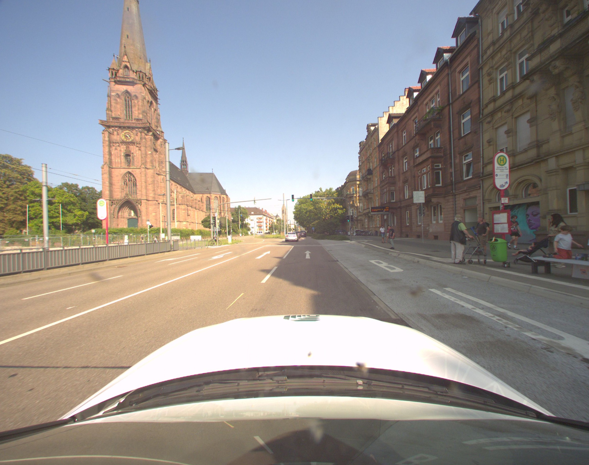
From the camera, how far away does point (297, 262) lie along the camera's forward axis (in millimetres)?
11095

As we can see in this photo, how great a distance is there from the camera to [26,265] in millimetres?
8660

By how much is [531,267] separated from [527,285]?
1.73m

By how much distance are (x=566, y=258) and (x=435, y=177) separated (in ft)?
57.6

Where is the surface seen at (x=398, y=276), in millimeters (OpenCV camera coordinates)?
(3106, 1407, 6866)

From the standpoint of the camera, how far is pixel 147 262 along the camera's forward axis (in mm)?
13634

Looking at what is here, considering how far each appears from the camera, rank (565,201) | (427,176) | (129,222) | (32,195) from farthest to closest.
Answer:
(129,222) > (32,195) > (427,176) > (565,201)

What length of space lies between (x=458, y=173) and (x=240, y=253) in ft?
63.3

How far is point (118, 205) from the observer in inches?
2367

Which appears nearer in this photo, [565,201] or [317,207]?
[565,201]

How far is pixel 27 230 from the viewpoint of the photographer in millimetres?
43857

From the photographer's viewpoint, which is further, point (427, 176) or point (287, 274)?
point (427, 176)

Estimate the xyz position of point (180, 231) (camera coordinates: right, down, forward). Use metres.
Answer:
(-30.20, 0.21, 56.59)

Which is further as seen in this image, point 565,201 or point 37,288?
point 565,201

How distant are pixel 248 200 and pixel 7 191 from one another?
5273 centimetres

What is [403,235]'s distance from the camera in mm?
30308

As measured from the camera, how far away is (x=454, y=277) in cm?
636

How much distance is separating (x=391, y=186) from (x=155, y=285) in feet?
104

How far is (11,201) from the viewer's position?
143 feet

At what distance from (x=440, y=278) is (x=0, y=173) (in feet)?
239

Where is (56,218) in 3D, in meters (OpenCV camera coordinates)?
(-50.59, -2.59, 46.07)

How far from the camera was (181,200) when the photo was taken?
7368cm

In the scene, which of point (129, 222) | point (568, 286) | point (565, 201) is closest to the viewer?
point (568, 286)
